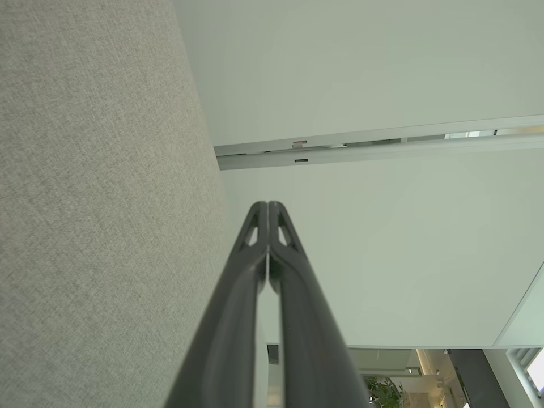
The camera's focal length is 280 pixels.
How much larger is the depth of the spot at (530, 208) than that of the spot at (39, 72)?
approx. 24.3 inches
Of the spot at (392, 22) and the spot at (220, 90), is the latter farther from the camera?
yes
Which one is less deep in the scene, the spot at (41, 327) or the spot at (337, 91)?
the spot at (41, 327)
